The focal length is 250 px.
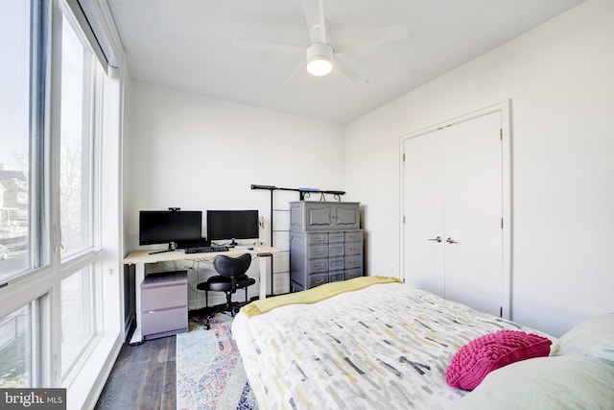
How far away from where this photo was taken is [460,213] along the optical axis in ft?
8.77

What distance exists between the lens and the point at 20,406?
1.07 metres

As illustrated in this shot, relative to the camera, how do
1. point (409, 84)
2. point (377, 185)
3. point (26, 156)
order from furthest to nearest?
point (377, 185) > point (409, 84) > point (26, 156)

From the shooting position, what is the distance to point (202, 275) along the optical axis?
3.26 m

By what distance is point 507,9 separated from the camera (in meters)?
1.90

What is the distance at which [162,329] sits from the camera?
246 cm

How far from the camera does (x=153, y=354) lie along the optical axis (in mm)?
2188

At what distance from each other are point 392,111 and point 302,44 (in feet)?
5.62

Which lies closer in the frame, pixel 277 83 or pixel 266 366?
pixel 266 366

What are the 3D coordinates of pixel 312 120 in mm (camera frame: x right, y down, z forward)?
(88, -1412, 4145)

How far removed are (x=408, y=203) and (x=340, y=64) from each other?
1962 mm

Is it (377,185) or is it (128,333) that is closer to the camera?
(128,333)

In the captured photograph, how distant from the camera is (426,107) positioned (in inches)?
119

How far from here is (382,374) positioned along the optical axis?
3.37 feet

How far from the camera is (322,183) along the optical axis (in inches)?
167

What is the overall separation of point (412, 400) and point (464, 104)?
2813mm

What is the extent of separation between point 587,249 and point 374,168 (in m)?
2.39

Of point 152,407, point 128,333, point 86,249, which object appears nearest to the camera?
point 152,407

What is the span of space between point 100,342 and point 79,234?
95cm

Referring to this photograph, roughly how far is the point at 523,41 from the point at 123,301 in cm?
434

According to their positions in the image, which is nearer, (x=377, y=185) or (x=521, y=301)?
(x=521, y=301)

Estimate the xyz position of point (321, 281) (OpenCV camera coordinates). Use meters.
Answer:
(0.21, 1.06, 3.42)

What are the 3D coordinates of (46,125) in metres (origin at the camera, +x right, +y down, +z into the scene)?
(-1.30, -0.40, 1.23)
